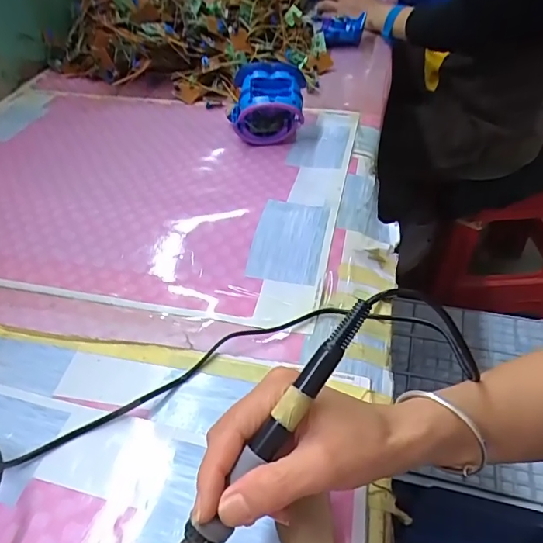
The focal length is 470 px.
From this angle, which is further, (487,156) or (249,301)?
(487,156)

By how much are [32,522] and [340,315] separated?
273 mm

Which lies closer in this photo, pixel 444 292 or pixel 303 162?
pixel 303 162

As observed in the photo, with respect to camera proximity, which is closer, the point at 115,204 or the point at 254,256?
the point at 254,256

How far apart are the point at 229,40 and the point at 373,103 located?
244 mm

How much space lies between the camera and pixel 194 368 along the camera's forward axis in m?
0.382

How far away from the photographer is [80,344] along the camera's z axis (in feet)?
1.328

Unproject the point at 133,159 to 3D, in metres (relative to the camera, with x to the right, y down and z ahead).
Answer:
(-0.173, -0.140, 0.593)

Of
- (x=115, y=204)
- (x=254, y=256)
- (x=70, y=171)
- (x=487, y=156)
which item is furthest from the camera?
(x=487, y=156)

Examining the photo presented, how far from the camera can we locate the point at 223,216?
482 mm

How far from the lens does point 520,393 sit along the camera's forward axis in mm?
315

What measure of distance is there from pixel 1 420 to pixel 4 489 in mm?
56

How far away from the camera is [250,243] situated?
46.9cm

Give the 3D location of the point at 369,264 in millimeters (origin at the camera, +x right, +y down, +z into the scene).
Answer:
(95, -6, 460)

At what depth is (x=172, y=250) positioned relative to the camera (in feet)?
1.534

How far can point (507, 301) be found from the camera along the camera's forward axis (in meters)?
1.216

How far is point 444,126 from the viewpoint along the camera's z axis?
939mm

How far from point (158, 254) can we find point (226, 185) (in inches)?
5.00

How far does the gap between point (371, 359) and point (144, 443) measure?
190mm

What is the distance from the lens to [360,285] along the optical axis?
0.445 meters

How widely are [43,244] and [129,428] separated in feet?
0.788

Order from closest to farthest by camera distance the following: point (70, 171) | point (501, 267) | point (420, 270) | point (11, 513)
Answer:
point (11, 513), point (70, 171), point (420, 270), point (501, 267)

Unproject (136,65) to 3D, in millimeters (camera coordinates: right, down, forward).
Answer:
(-209, -317, 729)
